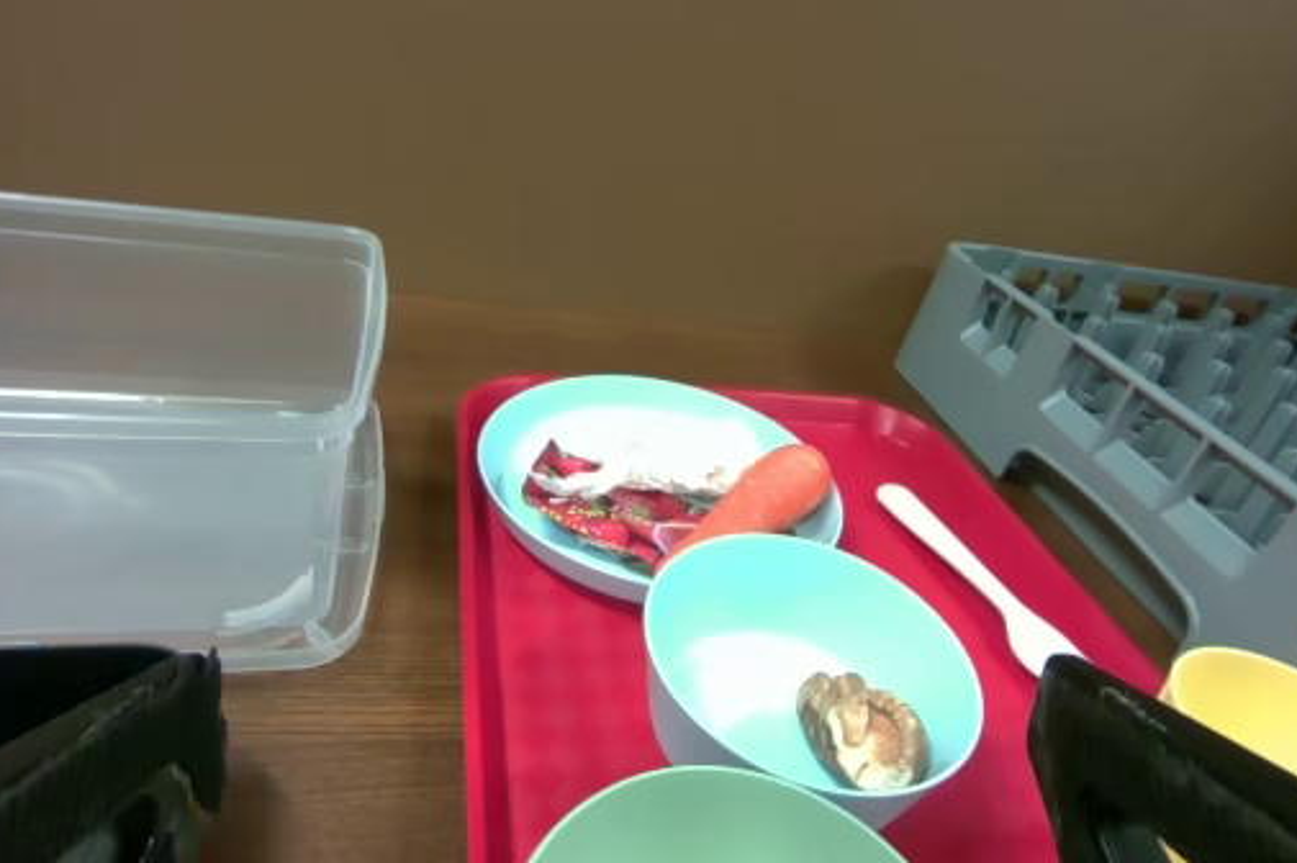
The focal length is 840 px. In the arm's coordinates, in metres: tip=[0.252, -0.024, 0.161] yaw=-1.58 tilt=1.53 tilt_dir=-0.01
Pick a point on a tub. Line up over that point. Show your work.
Tub: at (93, 427)
Going straight down, the gripper lands: below the image
Offset right in the image ≈ -0.228 m
Offset up in the image ≈ 0.268 m
Image right, in the arm's axes = (cos(yaw), sin(yaw)) = (cos(-1.58), sin(-1.58)) = (-0.009, -1.000)
Image up, in the arm's axes = (-sin(yaw), cos(yaw)) = (1.000, -0.009)
Move = offset right * image right + offset up * image up = -0.228 * (-0.009, -1.000) + 0.268 * (1.000, -0.009) = (0.270, 0.226) m
Goal = tip + move = (0.252, -0.024) + (0.270, 0.226) = (0.522, 0.202) m
Length of the move = sqrt(0.270^2 + 0.226^2) = 0.352 m
Already lined up (within 0.02 m)? 0.352 >= 0.02, so no
